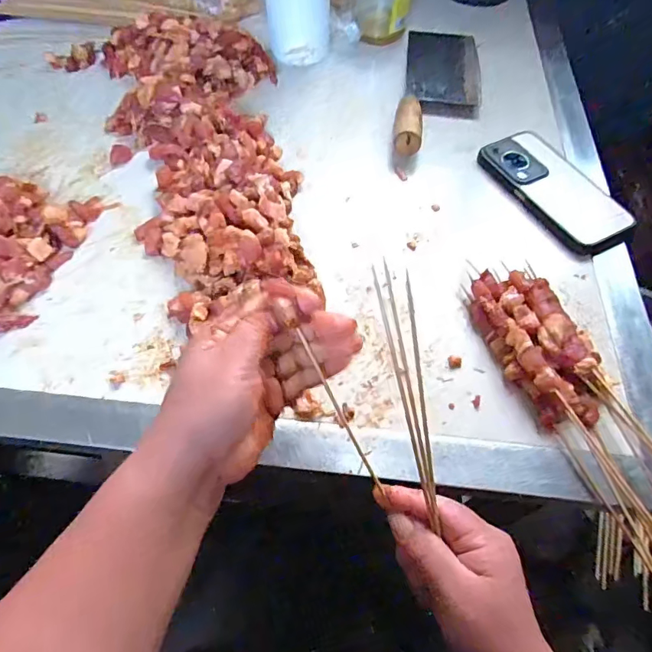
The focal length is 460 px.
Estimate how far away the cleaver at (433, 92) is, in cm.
58.4
